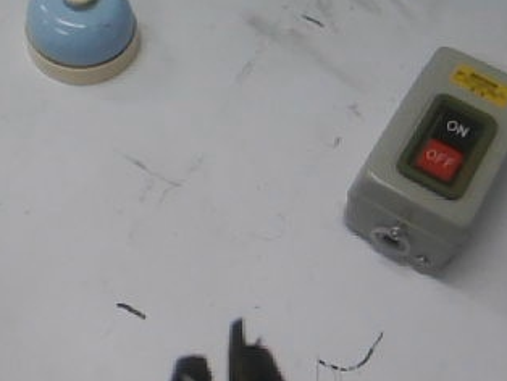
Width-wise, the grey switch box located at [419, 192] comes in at five centimetres.
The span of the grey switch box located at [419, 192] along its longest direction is eleven centimetres.
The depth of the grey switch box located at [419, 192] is thirty-six centimetres.
